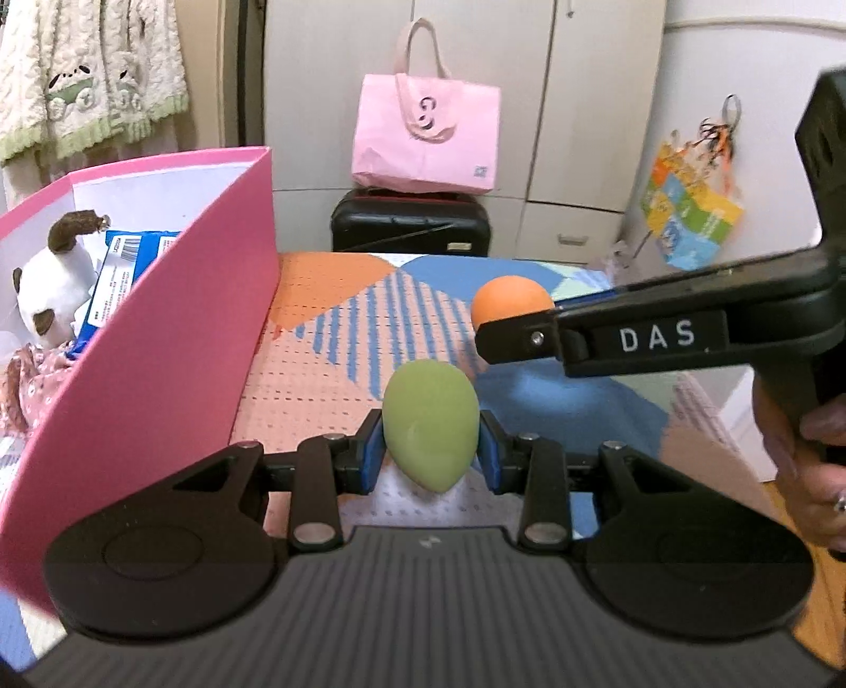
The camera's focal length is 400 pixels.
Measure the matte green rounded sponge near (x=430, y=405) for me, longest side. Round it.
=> 2 inches
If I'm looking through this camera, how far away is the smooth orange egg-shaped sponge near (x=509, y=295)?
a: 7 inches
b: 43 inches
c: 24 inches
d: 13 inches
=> a: 7 inches
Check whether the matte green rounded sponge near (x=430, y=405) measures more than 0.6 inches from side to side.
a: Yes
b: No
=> a: Yes
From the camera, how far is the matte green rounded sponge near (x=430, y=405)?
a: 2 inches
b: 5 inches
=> b: 5 inches
